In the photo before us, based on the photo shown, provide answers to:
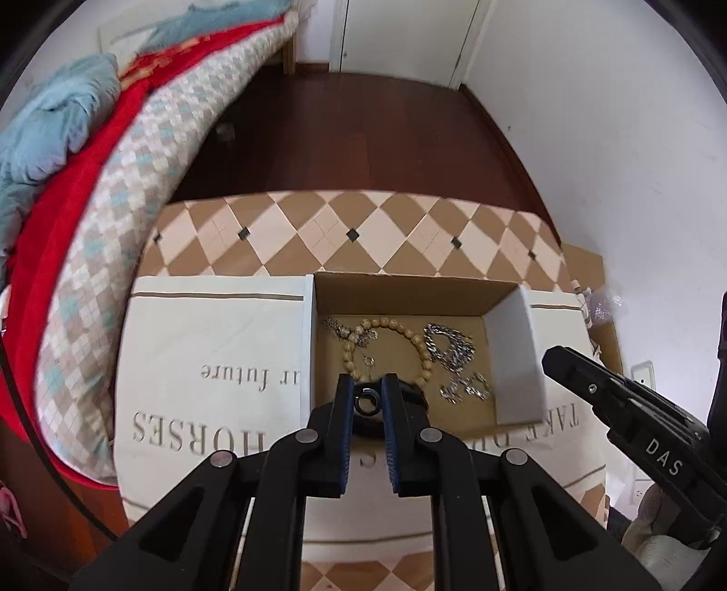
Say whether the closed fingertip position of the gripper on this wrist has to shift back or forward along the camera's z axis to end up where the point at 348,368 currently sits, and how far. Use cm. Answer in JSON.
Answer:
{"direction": "forward", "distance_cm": 10.2}

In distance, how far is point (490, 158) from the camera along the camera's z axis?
116.2 centimetres

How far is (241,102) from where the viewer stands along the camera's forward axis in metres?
1.13

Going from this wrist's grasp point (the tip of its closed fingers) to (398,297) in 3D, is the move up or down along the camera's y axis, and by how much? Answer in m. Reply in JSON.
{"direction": "up", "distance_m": 0.044}

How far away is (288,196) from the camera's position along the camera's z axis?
11.97 inches

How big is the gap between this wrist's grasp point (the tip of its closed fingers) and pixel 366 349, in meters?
0.12

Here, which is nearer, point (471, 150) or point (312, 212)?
point (312, 212)

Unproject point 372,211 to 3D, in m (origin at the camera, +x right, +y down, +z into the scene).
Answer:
(0.009, -0.113, 0.311)

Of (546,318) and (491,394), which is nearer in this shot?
(491,394)

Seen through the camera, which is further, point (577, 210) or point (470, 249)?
point (577, 210)

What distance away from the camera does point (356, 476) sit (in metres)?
0.20

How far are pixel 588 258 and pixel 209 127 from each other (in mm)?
1069

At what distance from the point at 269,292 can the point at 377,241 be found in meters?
0.12

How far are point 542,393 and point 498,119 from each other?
164.9 centimetres

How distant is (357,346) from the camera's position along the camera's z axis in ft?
0.81

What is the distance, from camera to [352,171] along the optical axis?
3.168ft

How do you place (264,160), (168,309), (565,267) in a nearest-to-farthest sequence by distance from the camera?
(168,309) < (565,267) < (264,160)

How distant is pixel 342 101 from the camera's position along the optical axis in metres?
1.20

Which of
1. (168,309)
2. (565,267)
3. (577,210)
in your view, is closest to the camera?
(168,309)

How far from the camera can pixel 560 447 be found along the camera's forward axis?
229 millimetres

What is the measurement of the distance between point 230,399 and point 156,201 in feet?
1.13

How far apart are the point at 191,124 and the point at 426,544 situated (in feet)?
2.43

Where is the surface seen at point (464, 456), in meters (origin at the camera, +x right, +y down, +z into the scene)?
(0.025, 0.038, 0.061)

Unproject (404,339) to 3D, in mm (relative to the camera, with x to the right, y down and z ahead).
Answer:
(36, 29, 255)

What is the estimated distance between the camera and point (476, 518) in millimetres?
41

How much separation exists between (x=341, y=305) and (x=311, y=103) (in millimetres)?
1439

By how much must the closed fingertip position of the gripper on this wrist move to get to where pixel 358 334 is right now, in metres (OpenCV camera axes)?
(-0.006, -0.012, 0.114)
